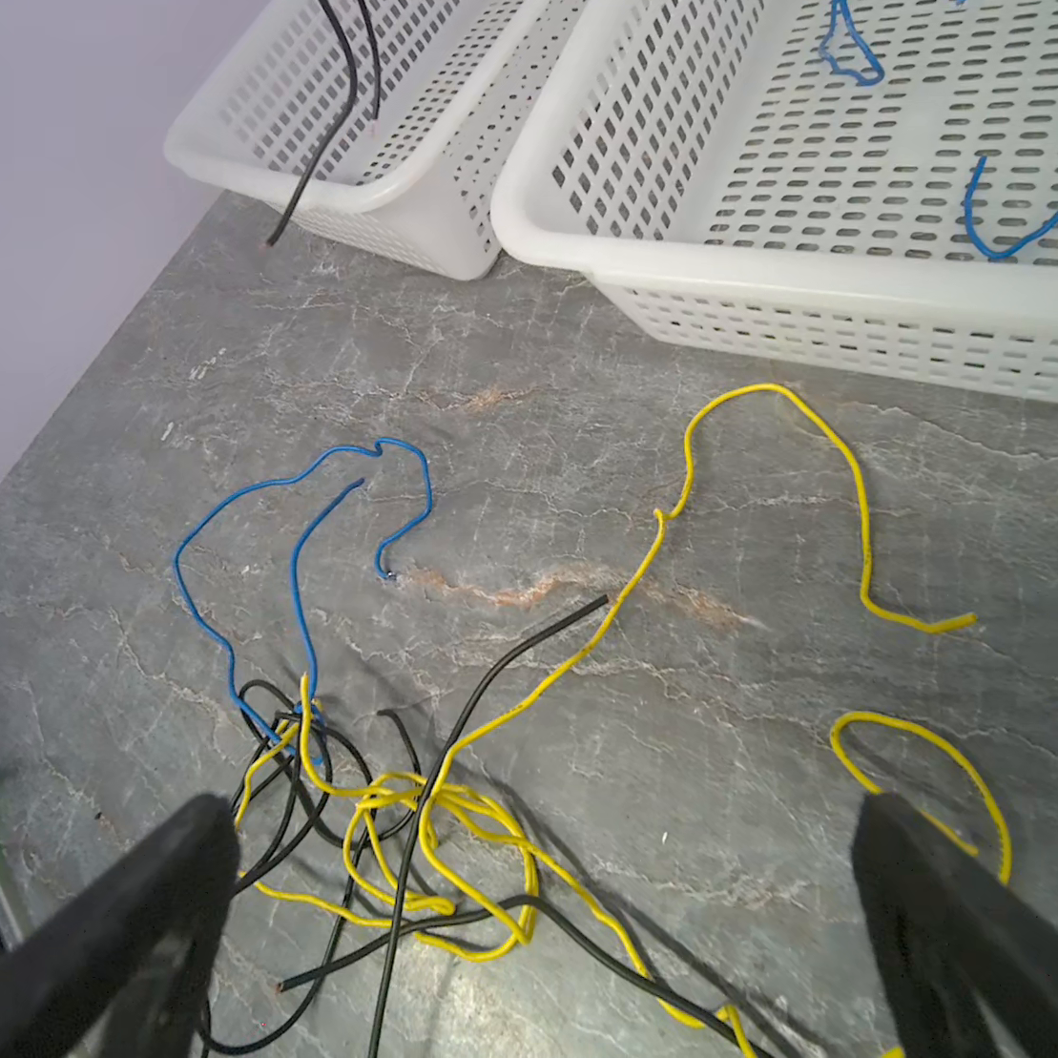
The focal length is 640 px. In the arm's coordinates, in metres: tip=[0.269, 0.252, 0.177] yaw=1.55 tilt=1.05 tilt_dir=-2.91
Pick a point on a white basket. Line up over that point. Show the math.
White basket: pixel (746, 193)
Where the gripper would land: (726, 851)
Error right in the image ≈ 0.054 m
Error up in the image ≈ 0.282 m
Image right, in the arm's axes = (cos(yaw), sin(yaw)) = (cos(1.55), sin(1.55)) = (0.021, 1.000)
Image up, in the arm's axes = (-sin(yaw), cos(yaw)) = (-1.000, 0.021)
Move = error right × image right + error up × image up = 0.054 × (0.021, 1.000) + 0.282 × (-1.000, 0.021) = (-0.281, 0.060) m
Target = tip + move = (0.269, 0.252) + (-0.281, 0.060) = (-0.012, 0.312) m
Length of the move = √((-0.281)² + 0.060²) = 0.287 m
Lined up before moving (within 0.02 m)? 0.287 ≥ 0.02, so no
